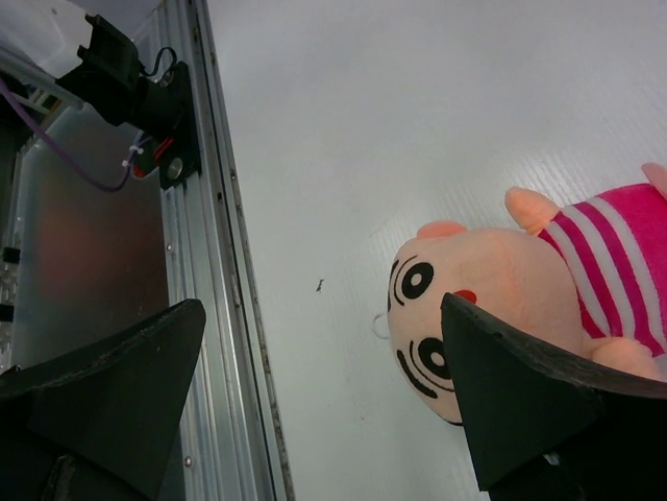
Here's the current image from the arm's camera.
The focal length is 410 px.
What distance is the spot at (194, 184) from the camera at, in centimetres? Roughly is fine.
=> 51 cm
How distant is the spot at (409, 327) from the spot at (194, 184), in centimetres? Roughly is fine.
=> 38 cm
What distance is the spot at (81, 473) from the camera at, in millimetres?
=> 78 mm
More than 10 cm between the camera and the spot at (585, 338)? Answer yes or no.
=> yes
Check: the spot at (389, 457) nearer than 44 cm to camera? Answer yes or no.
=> yes
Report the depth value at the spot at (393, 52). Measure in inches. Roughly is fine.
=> 15 in
